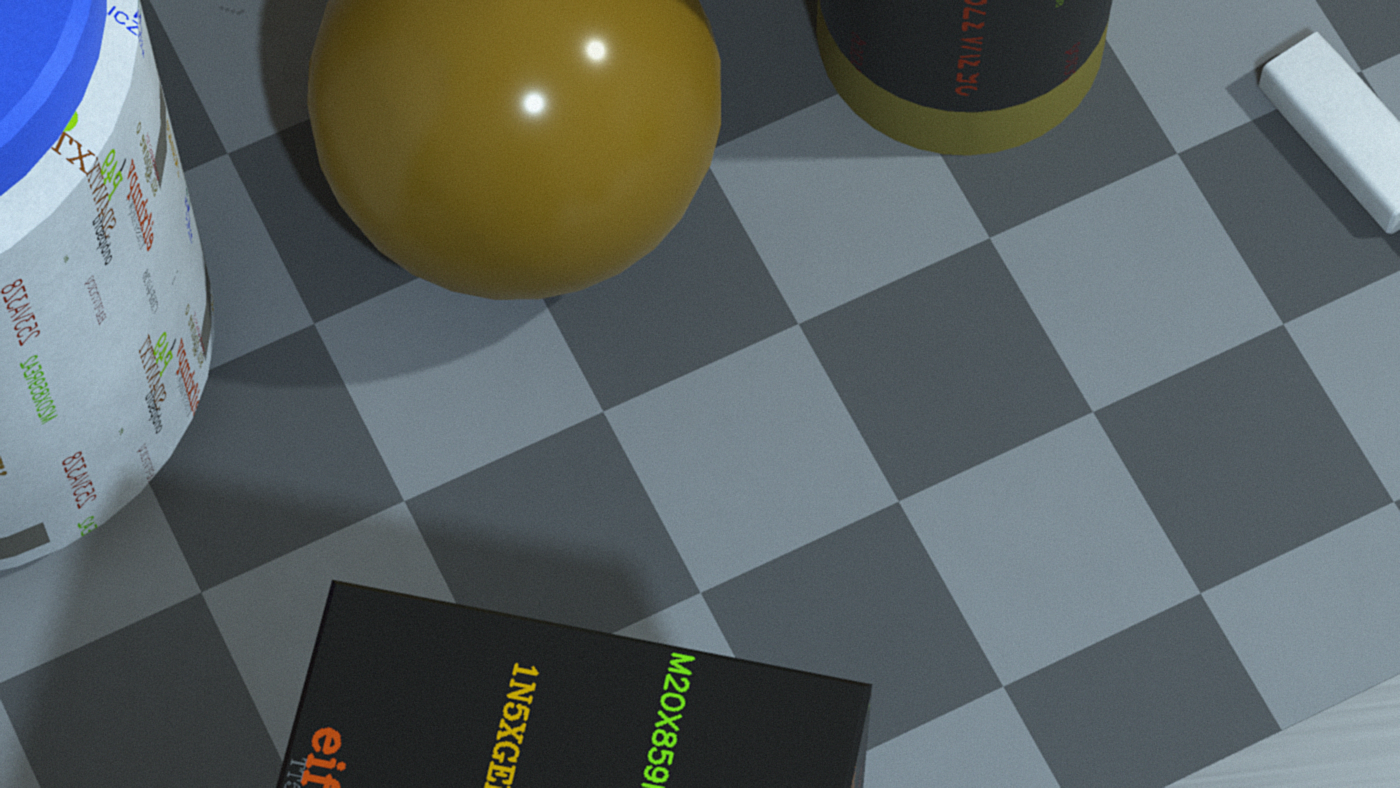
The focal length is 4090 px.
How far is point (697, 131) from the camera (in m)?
0.65
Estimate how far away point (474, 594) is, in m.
0.66
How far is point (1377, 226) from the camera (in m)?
0.69
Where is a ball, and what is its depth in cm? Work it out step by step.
Pixel: (515, 133)
Edge pixels: (317, 150), (713, 150)
Apparent size = 713 - 317 = 396 px
Actual size ≈ 6.3 cm
Distance from the camera = focal length · actual size / apparent size = 4090 · 6.3 / 396 = 65.1 cm
